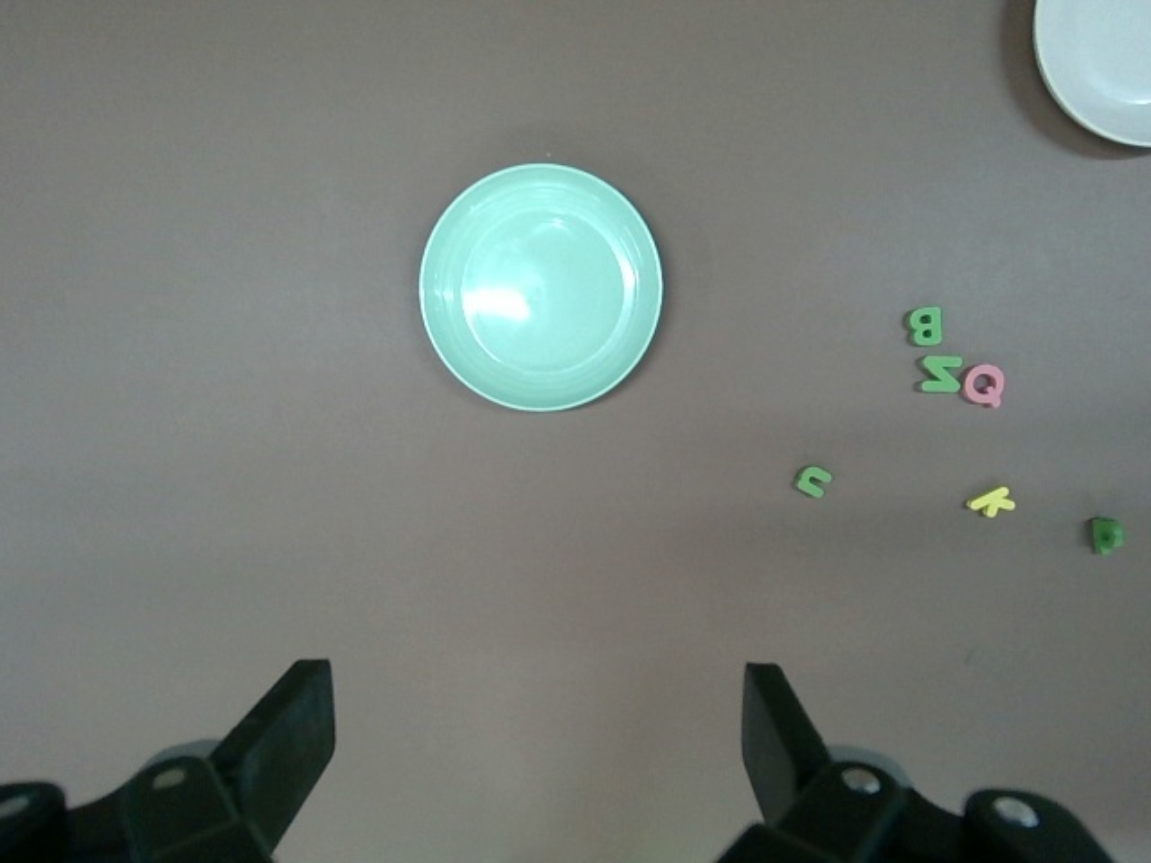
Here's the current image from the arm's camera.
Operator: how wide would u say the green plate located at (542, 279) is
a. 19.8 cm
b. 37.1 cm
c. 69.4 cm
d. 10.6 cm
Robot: a
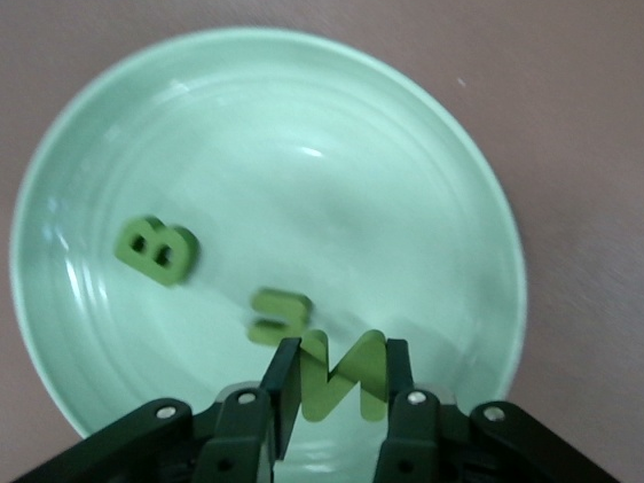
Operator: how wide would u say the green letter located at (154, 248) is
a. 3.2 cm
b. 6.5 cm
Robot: a
